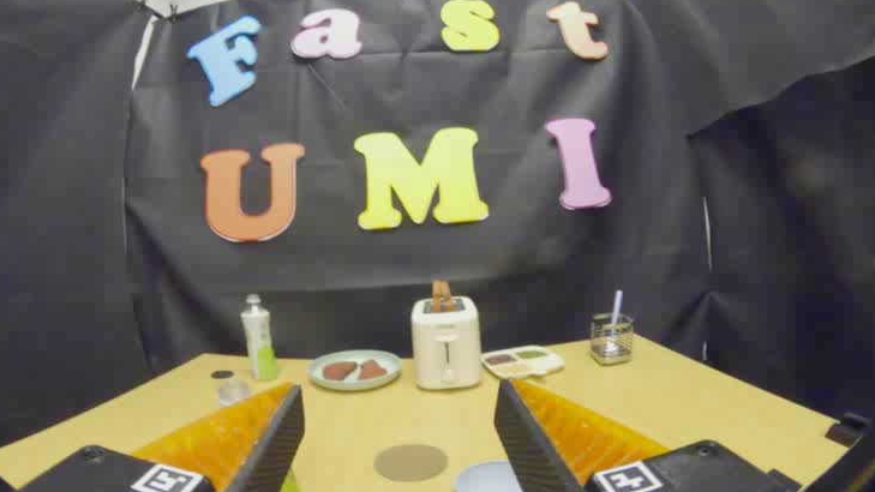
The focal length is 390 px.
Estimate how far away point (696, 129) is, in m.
0.898
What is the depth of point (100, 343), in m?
0.771
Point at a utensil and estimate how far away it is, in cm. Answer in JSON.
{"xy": [612, 336], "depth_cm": 68.9}
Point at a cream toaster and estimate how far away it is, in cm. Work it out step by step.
Pixel: (447, 341)
Endpoints: (413, 345), (479, 340)
Span in pixels = √((479 - 413)² + (345 - 340)²) = 66 px
True span ≈ 12.0 cm
Distance = focal length × true span / span in pixels = 390 × 12.0 / 66 = 70.9 cm
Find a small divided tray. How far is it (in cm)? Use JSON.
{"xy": [522, 363], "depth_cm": 72.8}
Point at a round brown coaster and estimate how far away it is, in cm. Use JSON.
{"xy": [411, 462], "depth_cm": 40.9}
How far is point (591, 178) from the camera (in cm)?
100.4
